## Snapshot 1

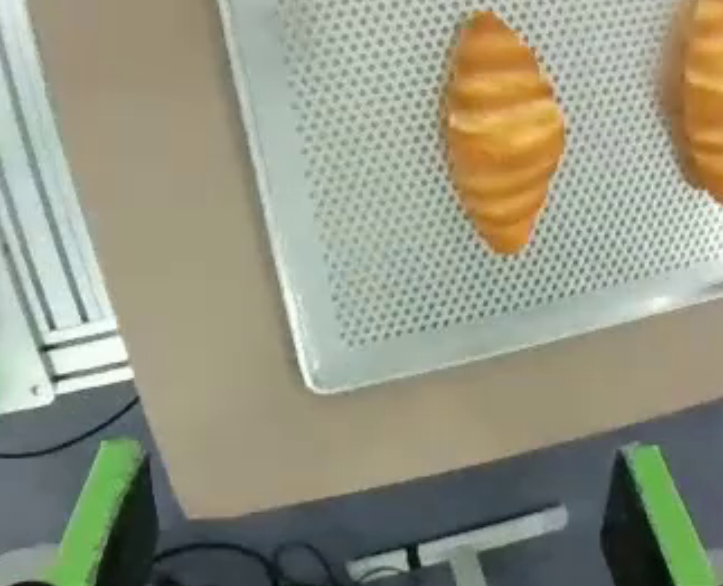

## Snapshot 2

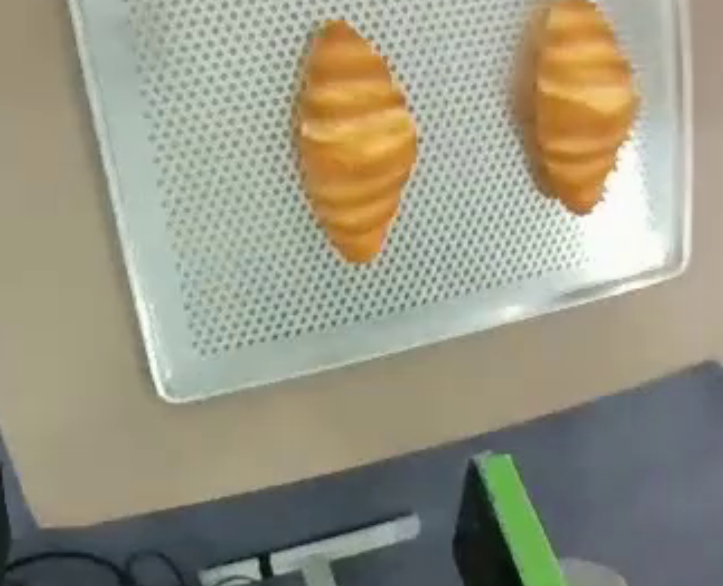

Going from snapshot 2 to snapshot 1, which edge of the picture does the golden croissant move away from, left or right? left
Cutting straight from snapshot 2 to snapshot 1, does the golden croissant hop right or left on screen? right
